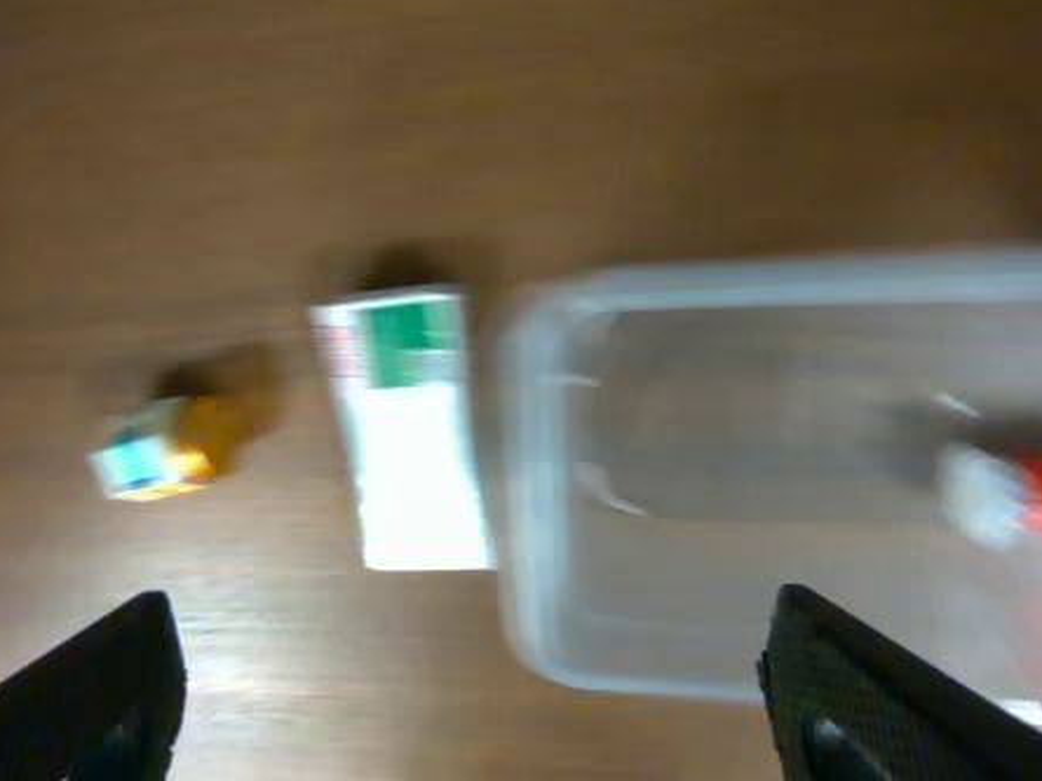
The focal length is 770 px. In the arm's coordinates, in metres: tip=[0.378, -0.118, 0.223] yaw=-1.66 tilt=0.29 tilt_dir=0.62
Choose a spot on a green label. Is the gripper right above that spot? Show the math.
Green label: pixel (409, 331)
Spot straight below the gripper: (585, 314)
Gap right in the image ≈ -0.067 m
Gap up in the image ≈ -0.006 m
Image right, in the arm's axes = (cos(yaw), sin(yaw)) = (cos(-1.66), sin(-1.66)) = (-0.089, -0.996)
Image up, in the arm's axes = (-sin(yaw), cos(yaw)) = (0.996, -0.089)
Move = gap right · image right + gap up · image up = -0.067 · (-0.089, -0.996) + (-0.006) · (0.996, -0.089) = (0.000, 0.067) m
Target = tip + move = (0.378, -0.118) + (0.000, 0.067) = (0.378, -0.051) m
Distance to move = √(0.000² + 0.067²) = 0.067 m
Lined up (within 0.02 m)? 0.067 ≥ 0.02, so no
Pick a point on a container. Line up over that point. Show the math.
Container: pixel (742, 397)
Spot straight below the gripper: (585, 314)
Gap right in the image ≈ 0.065 m
Gap up in the image ≈ -0.032 m
Image right, in the arm's axes = (cos(yaw), sin(yaw)) = (cos(-1.66), sin(-1.66)) = (-0.089, -0.996)
Image up, in the arm's axes = (-sin(yaw), cos(yaw)) = (0.996, -0.089)
Move = gap right · image right + gap up · image up = 0.065 · (-0.089, -0.996) + (-0.032) · (0.996, -0.089) = (-0.038, -0.062) m
Target = tip + move = (0.378, -0.118) + (-0.038, -0.062) = (0.340, -0.180) m
Distance to move = √((-0.038)² + (-0.062)²) = 0.073 m
Lined up already (within 0.02 m)? 0.073 ≥ 0.02, so no
